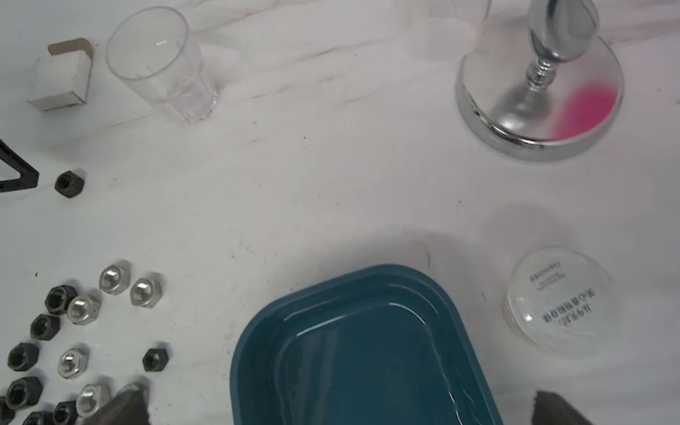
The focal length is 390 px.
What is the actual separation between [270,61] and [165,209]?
0.19 m

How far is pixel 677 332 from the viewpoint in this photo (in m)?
0.30

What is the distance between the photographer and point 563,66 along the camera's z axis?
369 millimetres

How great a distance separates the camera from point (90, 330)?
1.221 ft

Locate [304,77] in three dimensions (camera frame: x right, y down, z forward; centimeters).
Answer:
(-4.1, -14.2, 43.4)

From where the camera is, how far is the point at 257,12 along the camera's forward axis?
479 mm

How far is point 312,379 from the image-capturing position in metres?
0.33

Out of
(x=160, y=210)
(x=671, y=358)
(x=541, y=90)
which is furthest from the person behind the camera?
(x=160, y=210)

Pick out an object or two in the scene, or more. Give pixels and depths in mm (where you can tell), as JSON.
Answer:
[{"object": "chrome glass rack", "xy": [539, 107]}, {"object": "empty dark teal storage box", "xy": [369, 415], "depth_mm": 312}, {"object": "clear drinking glass", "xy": [157, 65]}, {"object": "white round jar", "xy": [559, 306], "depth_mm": 269}, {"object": "small white block", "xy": [60, 82], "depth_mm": 464}]

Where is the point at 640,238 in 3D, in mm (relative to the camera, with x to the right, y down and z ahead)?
(250, 19, 326)

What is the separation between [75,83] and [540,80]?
514mm

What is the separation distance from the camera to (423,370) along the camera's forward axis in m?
0.32

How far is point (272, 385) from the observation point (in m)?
0.33

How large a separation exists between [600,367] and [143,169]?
0.45 meters

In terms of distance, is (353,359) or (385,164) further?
(385,164)

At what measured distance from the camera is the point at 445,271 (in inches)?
13.46

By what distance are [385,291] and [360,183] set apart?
10.5cm
